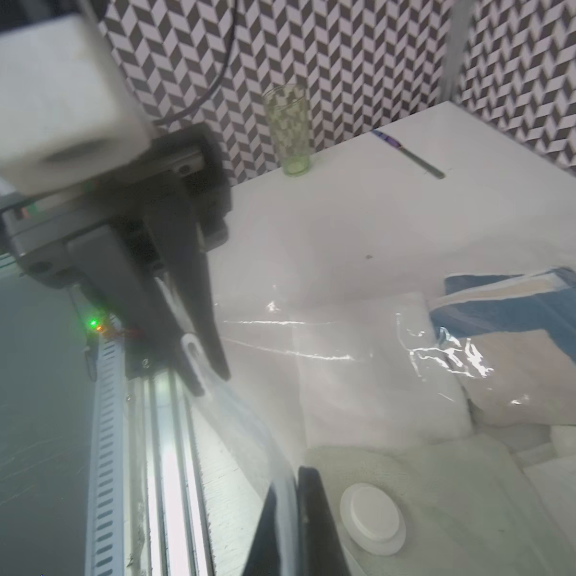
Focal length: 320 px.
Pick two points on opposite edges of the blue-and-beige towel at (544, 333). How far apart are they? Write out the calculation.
True size ≈ 17.7 cm
Edge pixels: (541, 273), (551, 424)
Apparent size = √((551 − 541)² + (424 − 273)²) = 151 px
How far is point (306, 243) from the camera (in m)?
0.55
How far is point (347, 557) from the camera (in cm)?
29.2
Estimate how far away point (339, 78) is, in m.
0.65
